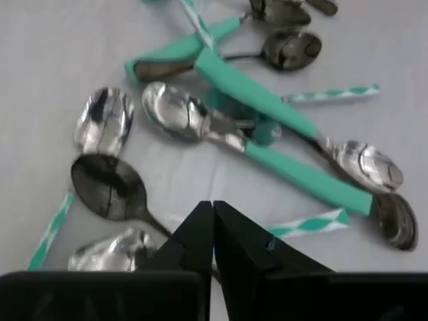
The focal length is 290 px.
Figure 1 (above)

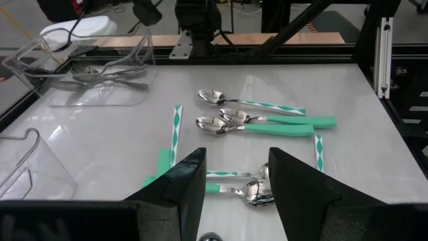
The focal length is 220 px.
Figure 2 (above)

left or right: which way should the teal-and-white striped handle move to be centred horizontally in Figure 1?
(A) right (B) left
(A) right
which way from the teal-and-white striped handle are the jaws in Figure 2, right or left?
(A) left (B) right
(A) left
